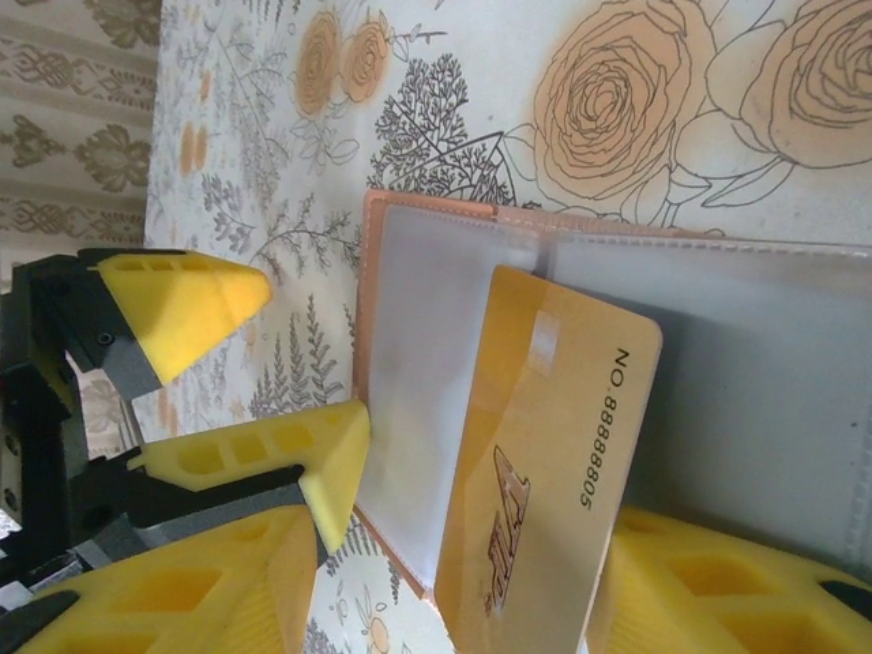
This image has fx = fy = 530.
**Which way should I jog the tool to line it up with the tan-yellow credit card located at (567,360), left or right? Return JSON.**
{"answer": "right"}

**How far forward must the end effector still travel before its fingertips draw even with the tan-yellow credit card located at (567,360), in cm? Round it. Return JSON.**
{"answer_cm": 1}

